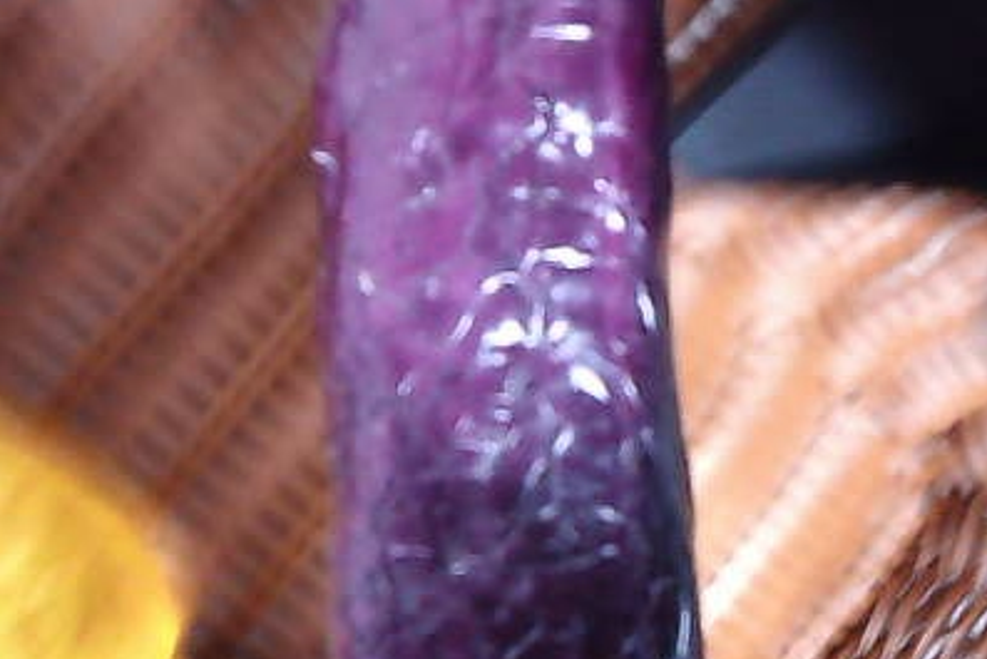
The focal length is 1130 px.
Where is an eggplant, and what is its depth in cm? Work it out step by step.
Pixel: (503, 451)
Opposite edges: (338, 488), (680, 464)
Apparent span = sqrt((680 - 338)**2 + (488 - 464)**2) = 343 px
Real span ~ 2.9 cm
Depth = focal length * real span / apparent span = 1130 * 2.9 / 343 = 9.6 cm
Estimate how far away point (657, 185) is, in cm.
9.6
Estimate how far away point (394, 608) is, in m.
0.092
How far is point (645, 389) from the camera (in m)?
0.093
